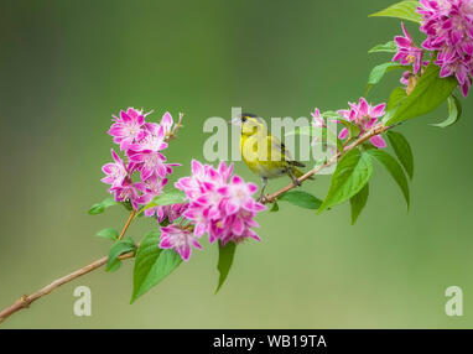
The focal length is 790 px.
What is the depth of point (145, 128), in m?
0.830
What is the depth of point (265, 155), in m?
1.031
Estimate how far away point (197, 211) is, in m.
0.722
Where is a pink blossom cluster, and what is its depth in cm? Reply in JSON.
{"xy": [450, 35], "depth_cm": 75.8}
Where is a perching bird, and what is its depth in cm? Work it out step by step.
Position in the image: (263, 147)
Opposite edges: (238, 116), (296, 185)
Size in pixels = √((296 − 238)² + (185 − 116)²) = 90 px
Actual size ≈ 11.9 cm
Distance = focal length × actual size ÷ size in pixels = 790 × 11.9 ÷ 90 = 104.5 cm
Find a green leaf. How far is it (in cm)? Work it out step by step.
Position in the image: (424, 95)
Opposite edges: (386, 124), (452, 77)
Size in pixels = √((452 − 386)² + (124 − 77)²) = 81 px
Actual size ≈ 7.8 cm
Distance = focal length × actual size ÷ size in pixels = 790 × 7.8 ÷ 81 = 76.1 cm
